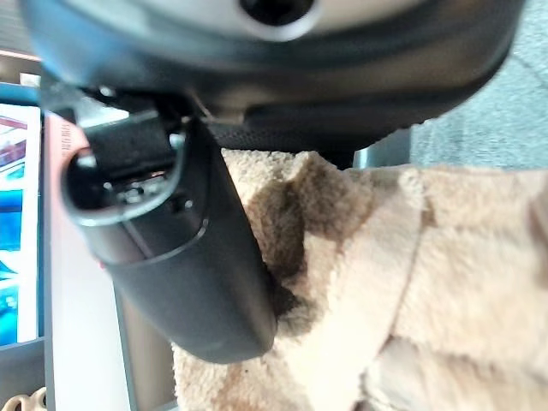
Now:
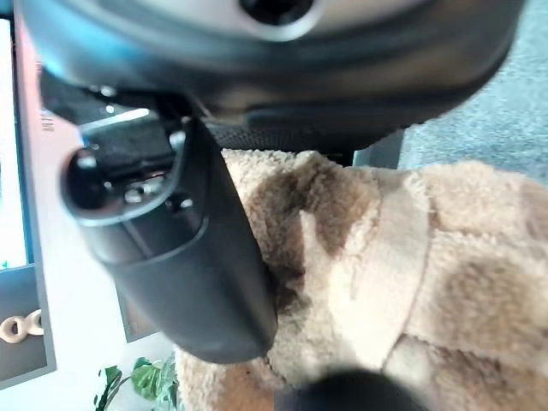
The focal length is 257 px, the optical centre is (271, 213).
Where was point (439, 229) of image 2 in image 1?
moved
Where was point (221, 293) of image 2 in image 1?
moved
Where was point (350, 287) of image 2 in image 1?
moved
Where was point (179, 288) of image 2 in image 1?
moved
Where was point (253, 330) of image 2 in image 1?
on the gripper
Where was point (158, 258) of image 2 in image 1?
on the gripper
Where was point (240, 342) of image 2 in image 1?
on the gripper
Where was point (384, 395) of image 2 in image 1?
out of view
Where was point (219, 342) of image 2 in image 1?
on the gripper
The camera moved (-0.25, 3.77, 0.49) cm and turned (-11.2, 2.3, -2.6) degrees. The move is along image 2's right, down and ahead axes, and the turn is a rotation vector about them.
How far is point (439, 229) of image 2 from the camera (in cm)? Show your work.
Same point in image 1: it moved, so can't triangulate
Estimated depth ≈ 7.5 cm
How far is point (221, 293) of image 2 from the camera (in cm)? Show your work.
Same point in image 1: it moved, so can't triangulate
Estimated depth ≈ 6.9 cm
